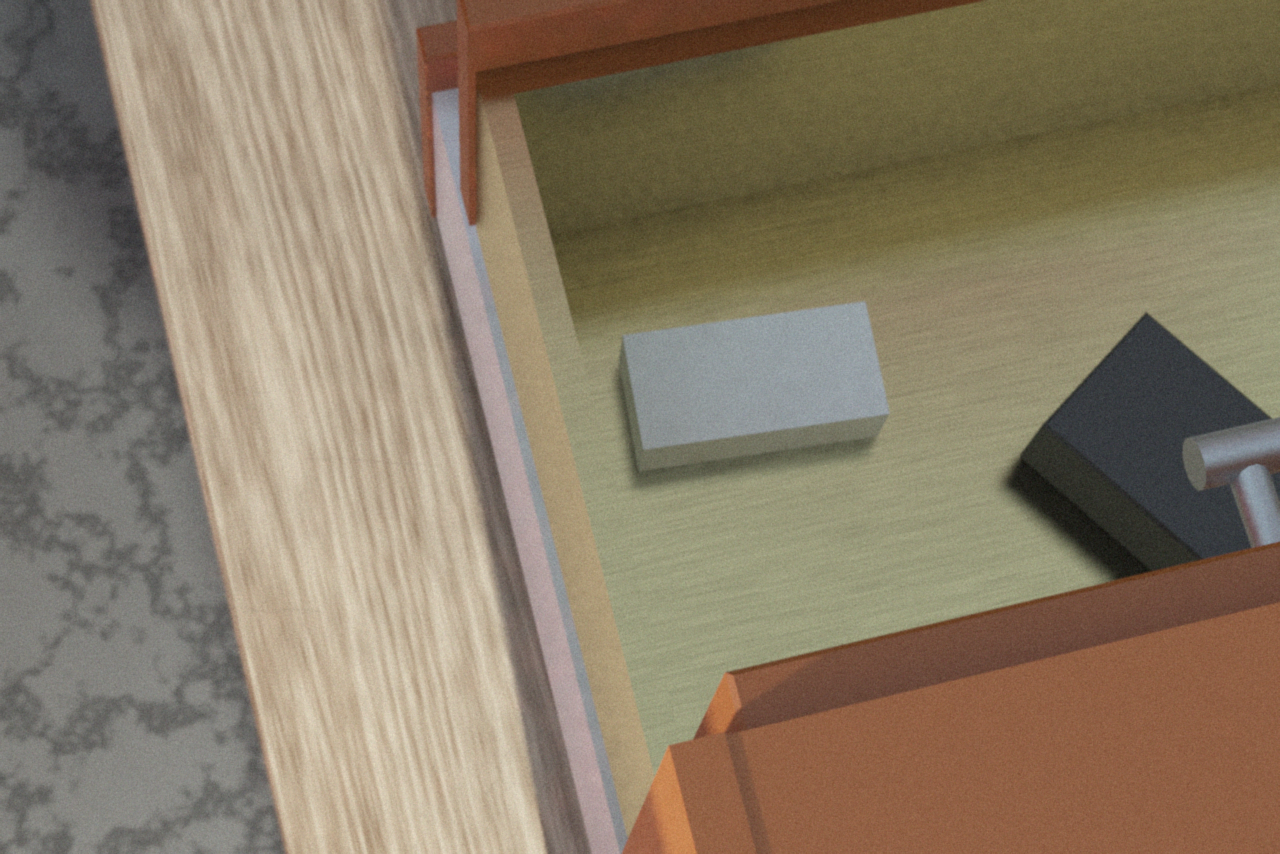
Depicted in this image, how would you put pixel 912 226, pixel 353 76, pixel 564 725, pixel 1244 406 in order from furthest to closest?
1. pixel 353 76
2. pixel 564 725
3. pixel 912 226
4. pixel 1244 406

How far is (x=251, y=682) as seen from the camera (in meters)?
0.77

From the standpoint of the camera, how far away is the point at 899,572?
2.123ft

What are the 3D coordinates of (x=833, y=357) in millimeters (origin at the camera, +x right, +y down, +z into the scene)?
(54, -20, 644)

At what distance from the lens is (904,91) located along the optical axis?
0.64 m

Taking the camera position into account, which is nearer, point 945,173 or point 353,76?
point 945,173

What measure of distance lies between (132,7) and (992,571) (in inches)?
15.75

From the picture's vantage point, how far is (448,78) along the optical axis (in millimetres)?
718

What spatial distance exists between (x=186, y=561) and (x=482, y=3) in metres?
1.19

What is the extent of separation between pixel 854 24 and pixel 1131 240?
0.14 metres

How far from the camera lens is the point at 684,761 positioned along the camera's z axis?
0.36 metres

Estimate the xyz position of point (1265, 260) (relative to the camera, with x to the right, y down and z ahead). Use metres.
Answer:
(0.187, -0.050, 0.685)

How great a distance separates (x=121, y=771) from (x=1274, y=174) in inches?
45.15

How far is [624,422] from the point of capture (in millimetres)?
656

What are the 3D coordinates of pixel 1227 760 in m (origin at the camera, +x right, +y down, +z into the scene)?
(0.094, 0.053, 0.366)

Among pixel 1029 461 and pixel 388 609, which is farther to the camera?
pixel 388 609

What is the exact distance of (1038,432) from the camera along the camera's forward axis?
63.8cm

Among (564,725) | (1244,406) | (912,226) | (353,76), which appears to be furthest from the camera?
(353,76)

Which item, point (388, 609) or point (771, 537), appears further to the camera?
point (388, 609)

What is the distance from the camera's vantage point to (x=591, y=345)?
26.07 inches

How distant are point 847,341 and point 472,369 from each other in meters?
0.20

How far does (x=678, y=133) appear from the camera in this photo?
0.63m

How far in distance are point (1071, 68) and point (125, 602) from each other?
1.16m
